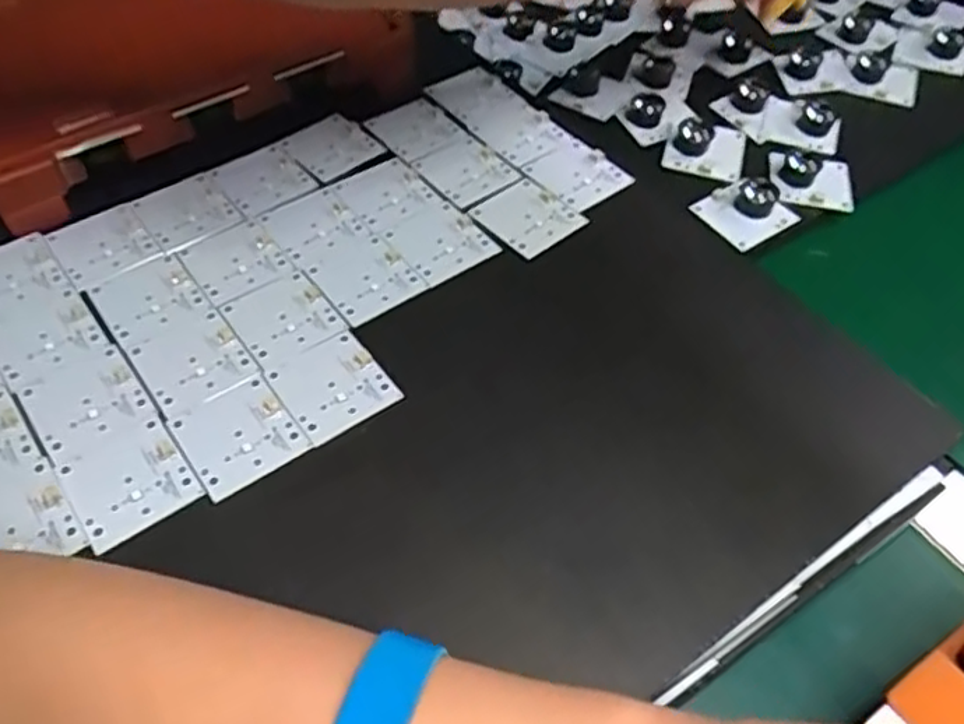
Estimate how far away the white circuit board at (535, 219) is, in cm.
41.5
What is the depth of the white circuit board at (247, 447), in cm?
32.3
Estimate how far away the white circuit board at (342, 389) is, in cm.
34.1
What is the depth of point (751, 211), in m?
0.45
